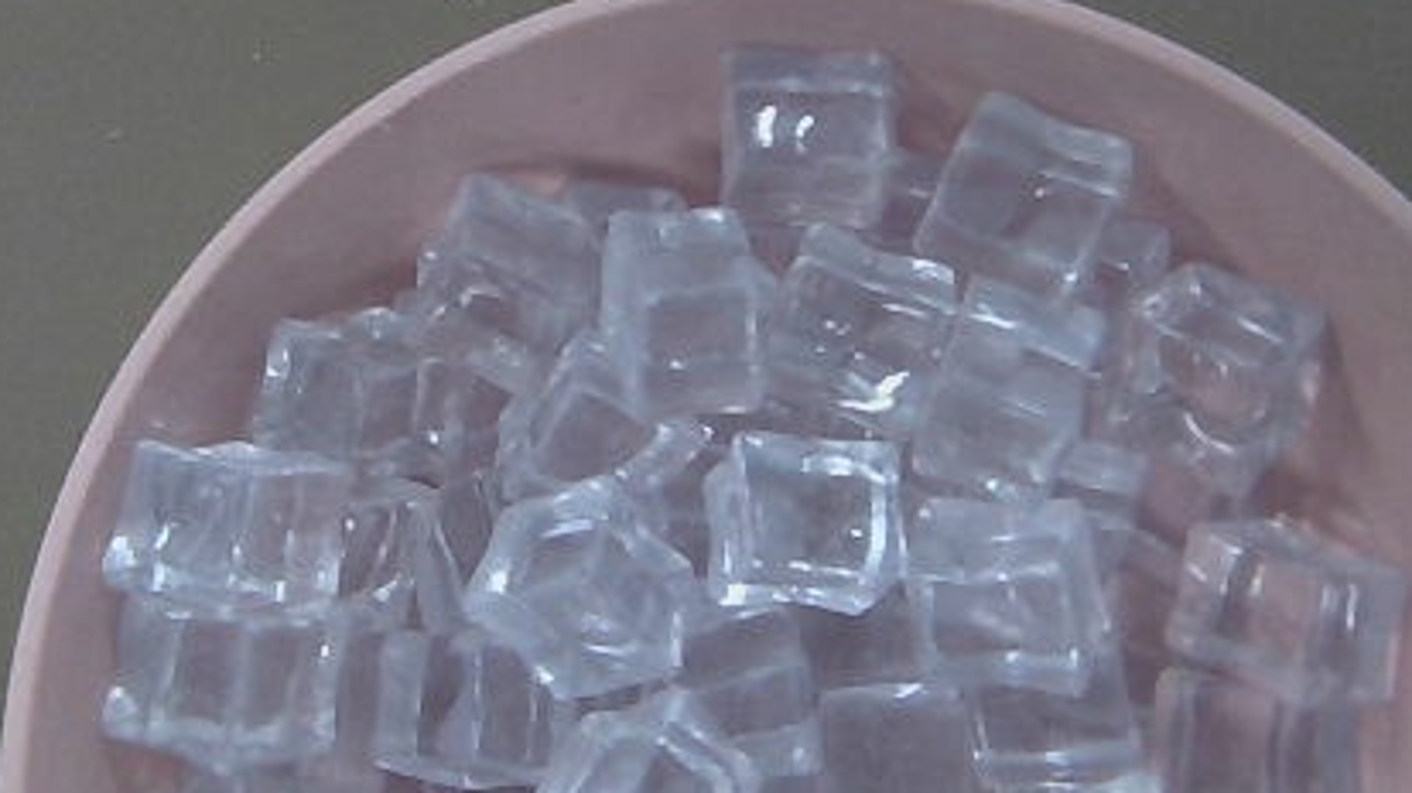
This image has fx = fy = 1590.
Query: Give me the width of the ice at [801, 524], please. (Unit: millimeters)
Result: 27 millimeters.
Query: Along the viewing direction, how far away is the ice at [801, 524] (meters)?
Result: 0.227 meters.
